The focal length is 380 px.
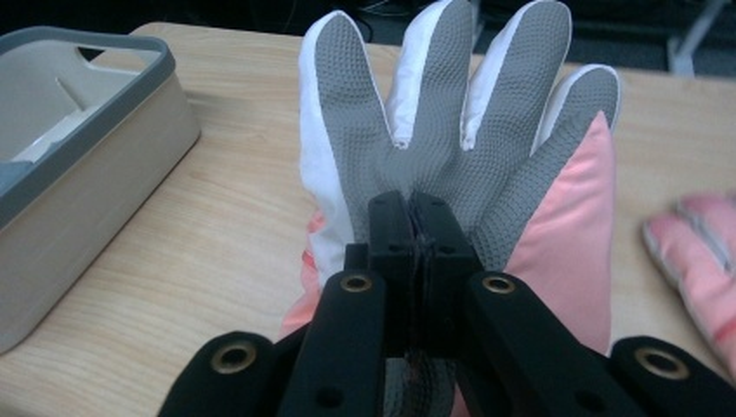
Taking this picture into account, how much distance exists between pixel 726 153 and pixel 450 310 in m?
0.359

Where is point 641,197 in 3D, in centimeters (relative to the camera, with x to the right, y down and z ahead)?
(20.9, -0.8, 28.5)

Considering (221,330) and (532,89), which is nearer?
(532,89)

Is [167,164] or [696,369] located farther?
[167,164]

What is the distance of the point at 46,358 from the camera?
246 mm

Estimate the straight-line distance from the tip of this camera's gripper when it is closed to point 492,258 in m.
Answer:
0.032

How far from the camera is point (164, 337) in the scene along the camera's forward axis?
0.248 metres

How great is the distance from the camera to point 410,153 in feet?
0.482

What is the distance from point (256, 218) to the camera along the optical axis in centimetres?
30.5

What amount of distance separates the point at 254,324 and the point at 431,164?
0.172 metres

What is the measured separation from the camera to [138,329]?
0.253 metres

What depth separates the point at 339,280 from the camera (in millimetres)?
73

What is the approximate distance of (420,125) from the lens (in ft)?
0.501

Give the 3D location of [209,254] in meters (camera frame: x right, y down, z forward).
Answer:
(-0.120, 0.035, 0.286)

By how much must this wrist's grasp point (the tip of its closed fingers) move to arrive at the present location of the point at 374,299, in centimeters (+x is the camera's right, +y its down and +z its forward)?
(-0.8, 1.0, -4.6)

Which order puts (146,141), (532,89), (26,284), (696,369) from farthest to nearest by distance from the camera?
(146,141) > (26,284) > (532,89) > (696,369)

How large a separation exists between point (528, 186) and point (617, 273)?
0.171m

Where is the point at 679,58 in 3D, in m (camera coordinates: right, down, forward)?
(1.083, -0.520, 1.300)

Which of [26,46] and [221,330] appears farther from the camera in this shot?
[26,46]

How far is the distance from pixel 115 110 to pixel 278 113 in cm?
15.1

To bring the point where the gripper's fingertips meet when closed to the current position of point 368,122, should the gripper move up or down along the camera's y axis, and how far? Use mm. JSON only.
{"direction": "up", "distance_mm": 39}

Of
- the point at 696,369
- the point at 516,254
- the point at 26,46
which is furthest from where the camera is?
the point at 26,46

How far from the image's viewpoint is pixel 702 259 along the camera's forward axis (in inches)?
8.56

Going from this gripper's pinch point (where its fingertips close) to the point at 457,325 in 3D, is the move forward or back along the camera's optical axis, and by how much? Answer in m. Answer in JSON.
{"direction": "back", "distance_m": 0.031}

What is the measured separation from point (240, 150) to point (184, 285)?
0.141m

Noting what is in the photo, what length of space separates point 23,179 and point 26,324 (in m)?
0.101

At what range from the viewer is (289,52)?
0.463 m
